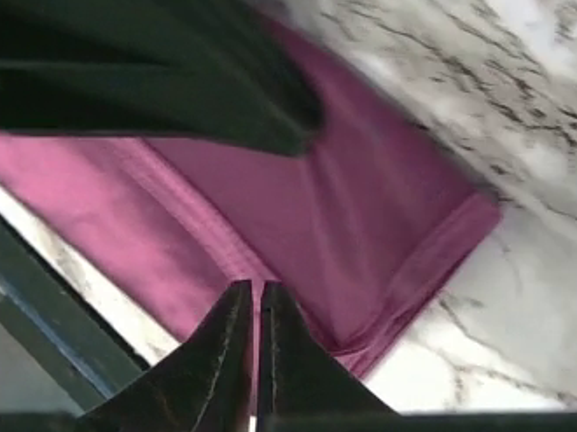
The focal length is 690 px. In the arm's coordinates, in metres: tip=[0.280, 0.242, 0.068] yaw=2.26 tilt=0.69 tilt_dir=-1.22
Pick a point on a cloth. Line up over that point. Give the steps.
Cloth: pixel (364, 221)
Where the gripper would land: (353, 212)
Error right in the image ≈ 0.003 m
Error up in the image ≈ -0.001 m
Image right, in the arm's axes = (cos(yaw), sin(yaw)) = (cos(2.26), sin(2.26)) = (-0.636, 0.772)
Image up, in the arm's axes = (-sin(yaw), cos(yaw)) = (-0.772, -0.636)
Move = error right × image right + error up × image up = 0.003 × (-0.636, 0.772) + (-0.001) × (-0.772, -0.636) = (-0.001, 0.003) m
Target = tip + move = (0.280, 0.242) + (-0.001, 0.003) = (0.279, 0.245) m
Distance to move = √((-0.001)² + 0.003²) = 0.003 m
Already lined up (within 0.02 m)? 0.003 < 0.02, so yes
